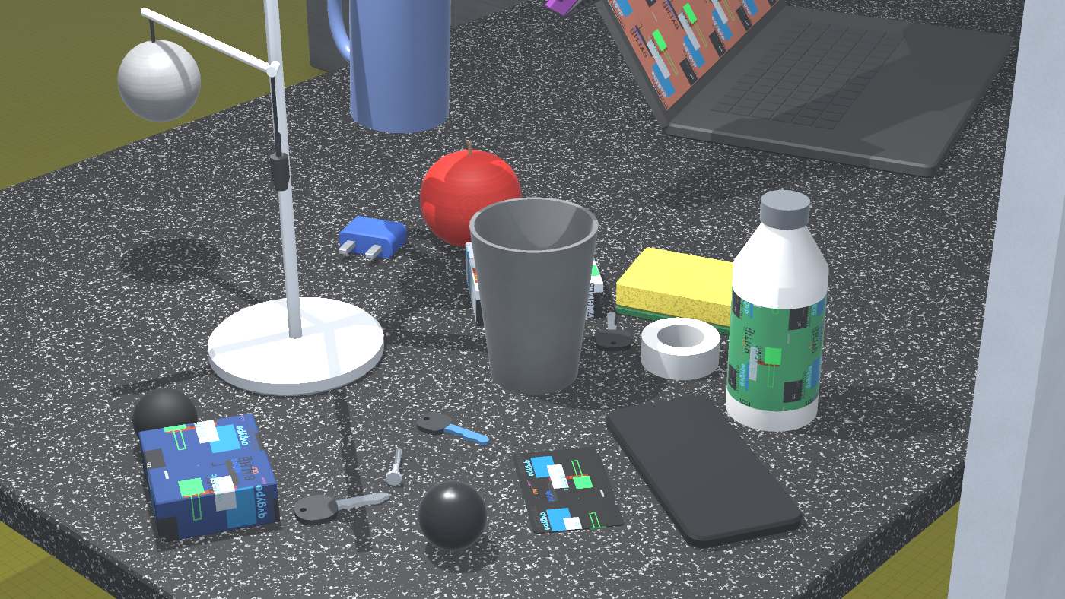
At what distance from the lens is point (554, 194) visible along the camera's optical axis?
57.70 inches

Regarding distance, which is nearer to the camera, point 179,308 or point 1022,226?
point 1022,226

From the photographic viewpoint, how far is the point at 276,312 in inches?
49.57

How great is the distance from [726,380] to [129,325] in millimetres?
421

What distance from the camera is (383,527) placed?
41.41 inches

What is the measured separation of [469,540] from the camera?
1016 mm

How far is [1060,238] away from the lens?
0.52 m

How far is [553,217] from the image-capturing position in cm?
119.6

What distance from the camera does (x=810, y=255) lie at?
1102 millimetres

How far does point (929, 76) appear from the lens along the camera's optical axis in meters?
1.67

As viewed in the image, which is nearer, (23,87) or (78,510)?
(78,510)

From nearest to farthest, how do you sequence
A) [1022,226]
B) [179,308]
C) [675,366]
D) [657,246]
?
[1022,226]
[675,366]
[179,308]
[657,246]

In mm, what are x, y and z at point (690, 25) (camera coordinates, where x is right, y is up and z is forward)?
(146, 253, 1660)

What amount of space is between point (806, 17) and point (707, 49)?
0.19 m

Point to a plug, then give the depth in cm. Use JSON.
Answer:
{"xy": [279, 166], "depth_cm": 100.9}

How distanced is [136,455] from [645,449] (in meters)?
0.32

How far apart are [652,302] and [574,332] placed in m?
0.11

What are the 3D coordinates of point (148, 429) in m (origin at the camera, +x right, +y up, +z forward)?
(-0.235, -0.080, 1.103)
